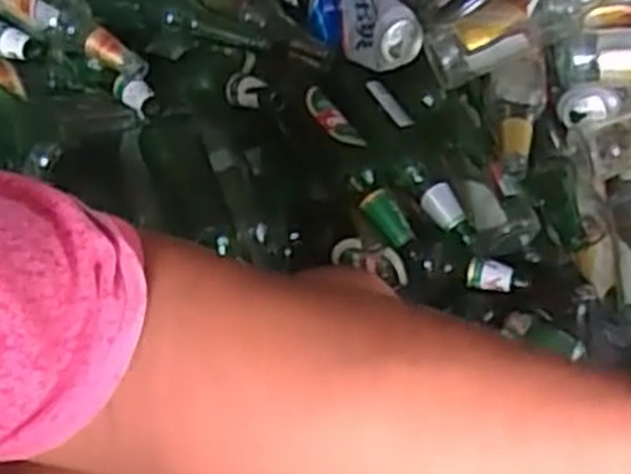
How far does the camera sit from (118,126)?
3.574ft

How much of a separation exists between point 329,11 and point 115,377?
2.507ft

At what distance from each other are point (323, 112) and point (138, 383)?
2.193 feet

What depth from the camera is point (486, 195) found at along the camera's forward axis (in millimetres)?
1063

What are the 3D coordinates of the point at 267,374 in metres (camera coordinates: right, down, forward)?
(-0.017, 0.050, 0.326)

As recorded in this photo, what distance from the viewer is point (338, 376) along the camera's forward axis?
32.2cm

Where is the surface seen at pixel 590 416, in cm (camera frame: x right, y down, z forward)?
(9.4, 6.1, 30.1)

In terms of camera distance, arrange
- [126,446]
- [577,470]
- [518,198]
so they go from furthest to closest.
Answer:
[518,198] → [126,446] → [577,470]

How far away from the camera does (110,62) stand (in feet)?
3.296

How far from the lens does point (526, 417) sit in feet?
1.010

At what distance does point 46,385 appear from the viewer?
30.7cm

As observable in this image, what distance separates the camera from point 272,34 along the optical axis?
106.3cm

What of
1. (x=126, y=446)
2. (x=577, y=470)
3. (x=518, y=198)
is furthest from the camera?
(x=518, y=198)

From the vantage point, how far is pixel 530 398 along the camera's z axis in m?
0.308

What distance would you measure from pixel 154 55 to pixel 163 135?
133 millimetres

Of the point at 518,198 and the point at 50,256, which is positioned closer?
the point at 50,256

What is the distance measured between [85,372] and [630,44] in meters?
0.842

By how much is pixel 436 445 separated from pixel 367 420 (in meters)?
0.026

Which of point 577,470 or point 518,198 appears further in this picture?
point 518,198

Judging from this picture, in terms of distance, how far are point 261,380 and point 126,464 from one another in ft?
0.243

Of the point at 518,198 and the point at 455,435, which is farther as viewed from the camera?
the point at 518,198

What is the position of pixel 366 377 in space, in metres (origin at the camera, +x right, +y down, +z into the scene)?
(0.018, 0.050, 0.321)

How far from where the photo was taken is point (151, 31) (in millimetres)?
1054
